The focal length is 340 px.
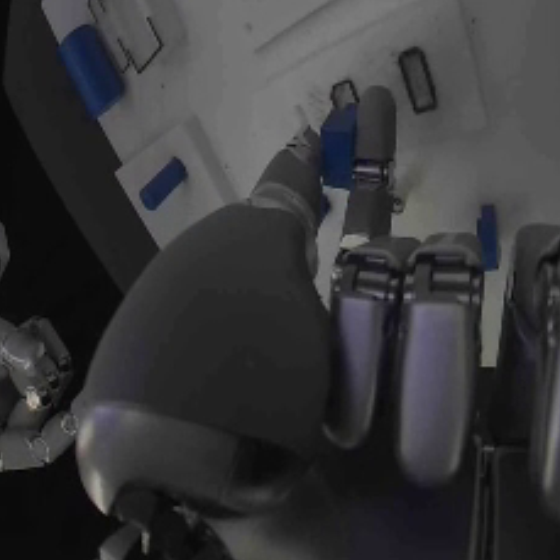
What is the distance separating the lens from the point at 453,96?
11.9 centimetres

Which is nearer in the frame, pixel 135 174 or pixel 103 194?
pixel 135 174

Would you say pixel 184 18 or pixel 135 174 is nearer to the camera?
pixel 184 18

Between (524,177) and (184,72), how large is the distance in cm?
21.0

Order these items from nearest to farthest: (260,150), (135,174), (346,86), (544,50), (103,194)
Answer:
1. (544,50)
2. (346,86)
3. (260,150)
4. (135,174)
5. (103,194)

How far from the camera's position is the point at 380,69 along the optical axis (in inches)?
5.09

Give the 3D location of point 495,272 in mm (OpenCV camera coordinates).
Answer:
(124, 1, 169)

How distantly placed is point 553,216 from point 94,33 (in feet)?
1.073

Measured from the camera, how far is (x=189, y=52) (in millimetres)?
188

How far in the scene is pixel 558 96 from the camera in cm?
9.9

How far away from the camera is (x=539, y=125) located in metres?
0.111

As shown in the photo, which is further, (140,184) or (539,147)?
(140,184)

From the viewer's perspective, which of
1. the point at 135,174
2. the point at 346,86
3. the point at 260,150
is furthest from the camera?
the point at 135,174

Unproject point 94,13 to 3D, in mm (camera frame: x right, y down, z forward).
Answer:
(-143, -151, 193)

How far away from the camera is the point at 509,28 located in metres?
0.095

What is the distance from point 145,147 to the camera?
0.277 m

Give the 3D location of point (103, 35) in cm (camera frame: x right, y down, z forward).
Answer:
(-14.6, -15.0, 21.7)

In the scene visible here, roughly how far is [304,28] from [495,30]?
0.294 feet

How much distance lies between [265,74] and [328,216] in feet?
0.273

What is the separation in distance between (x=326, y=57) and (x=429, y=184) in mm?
75

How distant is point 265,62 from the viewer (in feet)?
0.545

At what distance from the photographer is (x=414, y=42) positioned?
0.114 metres

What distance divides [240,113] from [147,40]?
0.231 ft
